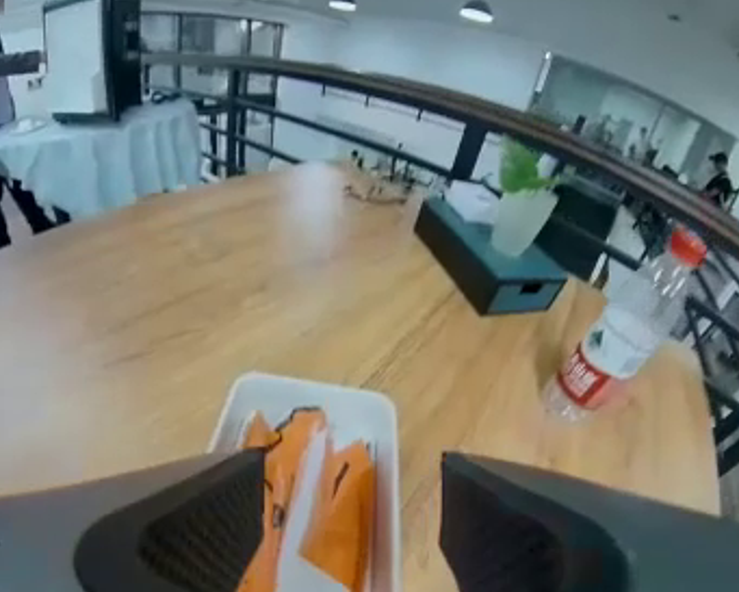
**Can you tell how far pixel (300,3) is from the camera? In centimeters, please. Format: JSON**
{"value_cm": 456.5}

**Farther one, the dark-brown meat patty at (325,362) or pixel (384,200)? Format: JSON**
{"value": null}

